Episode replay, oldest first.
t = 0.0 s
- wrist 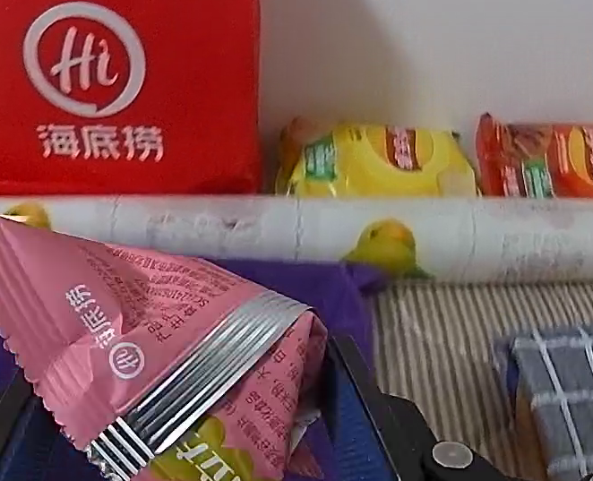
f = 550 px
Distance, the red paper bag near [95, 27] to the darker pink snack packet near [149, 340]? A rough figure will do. 286 mm
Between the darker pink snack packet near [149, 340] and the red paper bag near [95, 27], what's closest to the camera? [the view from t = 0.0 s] the darker pink snack packet
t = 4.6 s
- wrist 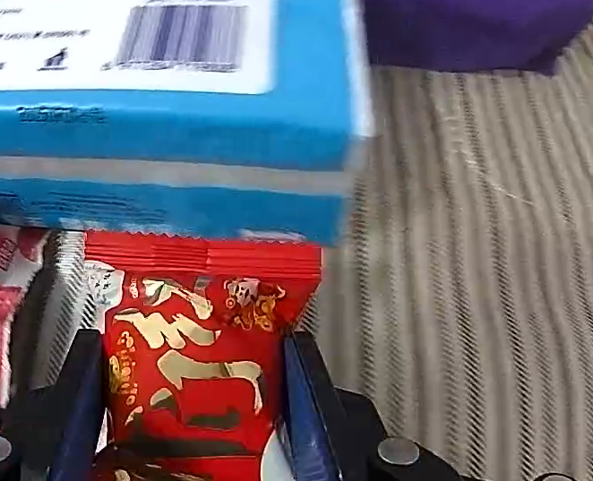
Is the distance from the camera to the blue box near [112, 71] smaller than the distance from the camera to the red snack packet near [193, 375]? no
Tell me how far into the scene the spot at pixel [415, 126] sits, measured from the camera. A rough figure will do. 201 mm
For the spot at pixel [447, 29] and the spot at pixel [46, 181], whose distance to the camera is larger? the spot at pixel [447, 29]
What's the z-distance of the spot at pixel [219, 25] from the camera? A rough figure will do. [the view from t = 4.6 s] 132 mm
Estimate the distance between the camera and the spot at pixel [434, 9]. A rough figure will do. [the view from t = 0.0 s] 441 mm
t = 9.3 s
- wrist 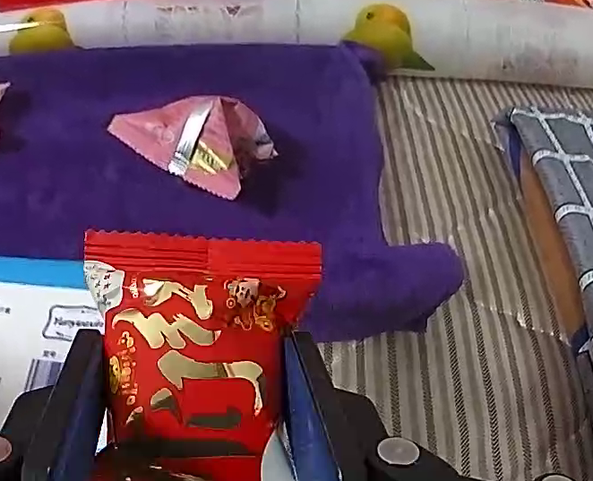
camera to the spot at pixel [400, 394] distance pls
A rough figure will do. 252 mm
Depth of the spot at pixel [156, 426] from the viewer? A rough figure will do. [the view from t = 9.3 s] 101 mm
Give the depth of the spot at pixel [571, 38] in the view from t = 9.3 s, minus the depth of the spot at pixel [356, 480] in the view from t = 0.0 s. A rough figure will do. 286 mm
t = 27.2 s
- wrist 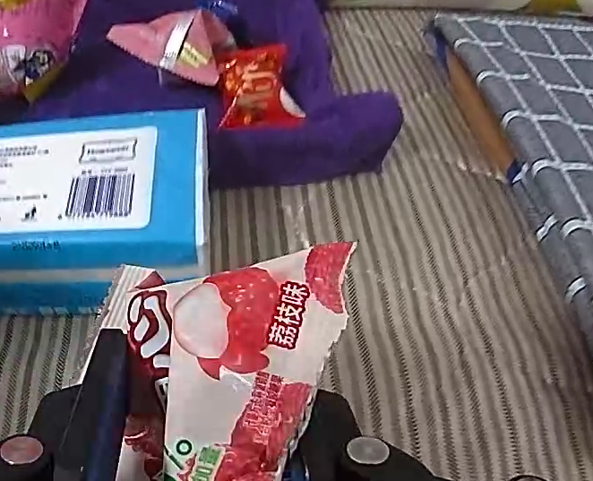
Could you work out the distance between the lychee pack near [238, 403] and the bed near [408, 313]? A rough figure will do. 196 mm
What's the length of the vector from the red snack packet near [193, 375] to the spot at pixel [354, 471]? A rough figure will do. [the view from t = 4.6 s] 39 mm
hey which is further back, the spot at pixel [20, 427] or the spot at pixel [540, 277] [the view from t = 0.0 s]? the spot at pixel [540, 277]
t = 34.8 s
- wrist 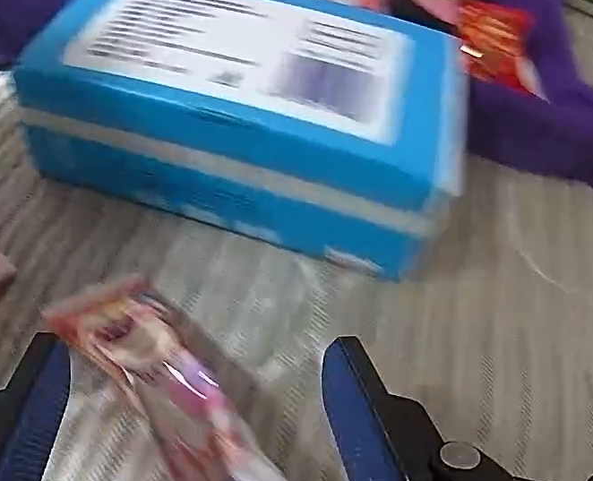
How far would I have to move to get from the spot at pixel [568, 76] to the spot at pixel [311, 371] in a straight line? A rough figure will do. 203 mm
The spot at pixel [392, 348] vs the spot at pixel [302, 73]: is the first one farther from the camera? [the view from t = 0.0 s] no
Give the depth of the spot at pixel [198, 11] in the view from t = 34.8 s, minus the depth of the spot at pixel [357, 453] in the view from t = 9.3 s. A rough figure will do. 112 mm
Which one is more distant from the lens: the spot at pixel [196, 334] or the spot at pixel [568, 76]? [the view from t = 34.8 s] the spot at pixel [568, 76]
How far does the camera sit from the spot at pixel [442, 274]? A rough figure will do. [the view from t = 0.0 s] 390 mm
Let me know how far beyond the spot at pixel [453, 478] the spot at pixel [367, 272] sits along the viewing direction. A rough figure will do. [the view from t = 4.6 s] 92 mm
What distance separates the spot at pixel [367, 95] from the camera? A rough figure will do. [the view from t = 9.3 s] 338 mm
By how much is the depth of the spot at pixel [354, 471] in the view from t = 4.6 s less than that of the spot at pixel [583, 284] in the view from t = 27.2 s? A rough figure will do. 182 mm
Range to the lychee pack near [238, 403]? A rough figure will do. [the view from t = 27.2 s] 91 mm
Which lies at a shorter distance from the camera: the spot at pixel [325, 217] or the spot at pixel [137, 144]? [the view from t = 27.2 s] the spot at pixel [137, 144]
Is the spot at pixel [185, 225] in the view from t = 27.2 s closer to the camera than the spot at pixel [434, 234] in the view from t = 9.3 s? yes
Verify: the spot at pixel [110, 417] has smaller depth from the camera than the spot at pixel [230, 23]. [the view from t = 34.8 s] yes
